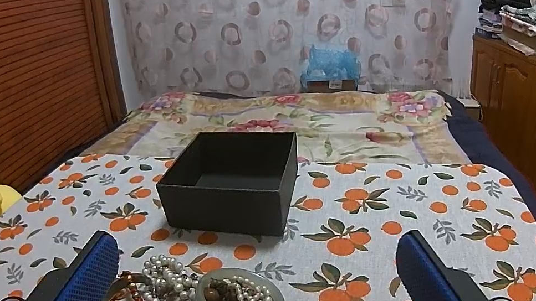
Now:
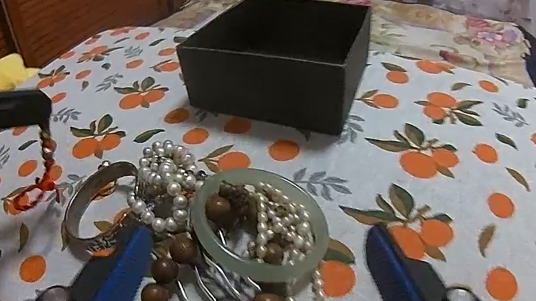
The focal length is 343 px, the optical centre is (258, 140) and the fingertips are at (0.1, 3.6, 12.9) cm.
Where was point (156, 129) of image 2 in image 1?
[146, 246]
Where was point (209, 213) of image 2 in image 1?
[207, 299]
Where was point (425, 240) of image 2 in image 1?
[350, 294]
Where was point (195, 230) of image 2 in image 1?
out of view
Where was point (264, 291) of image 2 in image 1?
out of view
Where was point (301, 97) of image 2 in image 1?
[251, 215]
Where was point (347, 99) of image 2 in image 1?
[284, 208]
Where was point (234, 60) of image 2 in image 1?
[200, 193]
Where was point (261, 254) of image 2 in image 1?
out of view
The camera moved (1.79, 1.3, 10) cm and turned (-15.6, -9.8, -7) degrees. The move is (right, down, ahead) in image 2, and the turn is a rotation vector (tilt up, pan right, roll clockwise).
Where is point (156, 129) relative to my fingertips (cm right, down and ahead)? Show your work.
Match in image 1: (146, 246)
Lens distortion: too large to triangulate
Depth ~ 26.5 cm
Right of the camera ~ -8.2 cm
Down from the camera ~ -0.9 cm
Offset = (right, down, depth) - fingertips = (-8.2, -0.9, 26.5) - (0.1, 3.6, 12.9) = (-8.3, -4.5, 13.6) cm
If I closed now, would that point be between the fingertips? no
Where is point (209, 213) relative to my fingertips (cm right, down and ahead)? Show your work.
Match in image 1: (207, 299)
Lens distortion: too large to triangulate
Depth ~ 16.6 cm
Right of the camera = (x - centre x) * depth / focal length = (209 - 258) * 16.6 / 343 = -2.4 cm
Down from the camera = (y - centre y) * depth / focal length = (213 - 140) * 16.6 / 343 = 3.5 cm
Offset = (right, down, depth) - fingertips = (-2.4, 3.5, 16.6) - (0.1, 3.6, 12.9) = (-2.5, -0.1, 3.7) cm
If I closed now, would that point be between the fingertips? no
